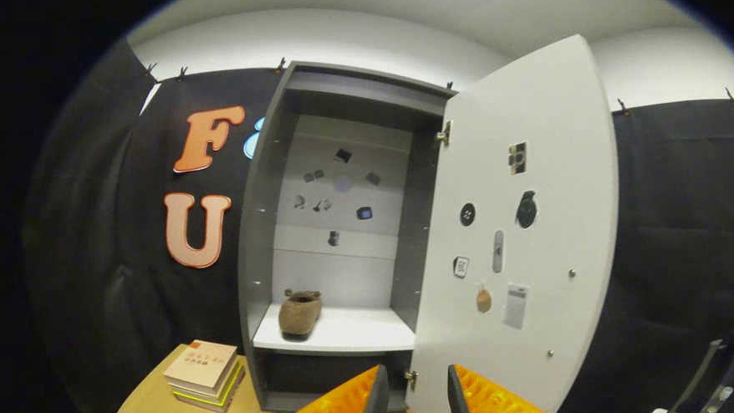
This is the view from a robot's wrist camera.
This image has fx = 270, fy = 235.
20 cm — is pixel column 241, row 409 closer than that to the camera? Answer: Nope.
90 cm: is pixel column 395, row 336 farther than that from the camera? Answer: Nope.
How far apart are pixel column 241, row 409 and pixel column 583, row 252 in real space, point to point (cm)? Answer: 83 cm.
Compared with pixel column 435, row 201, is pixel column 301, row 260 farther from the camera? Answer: Yep.
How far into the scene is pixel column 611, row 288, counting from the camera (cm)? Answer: 71 cm.
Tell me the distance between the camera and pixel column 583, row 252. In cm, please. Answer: 18 cm.
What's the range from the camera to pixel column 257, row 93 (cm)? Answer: 98 cm.
